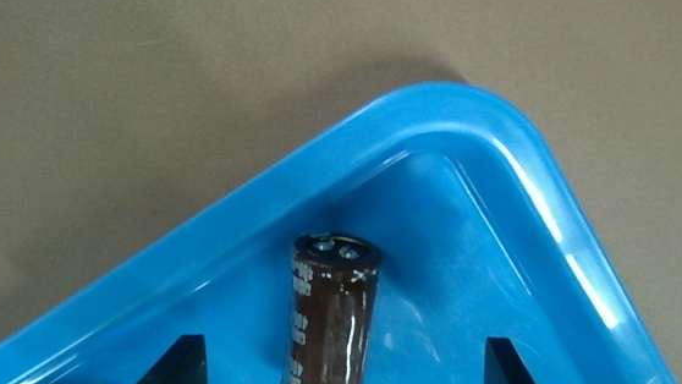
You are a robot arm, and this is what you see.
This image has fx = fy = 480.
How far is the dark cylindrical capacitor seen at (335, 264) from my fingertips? 4.4 centimetres
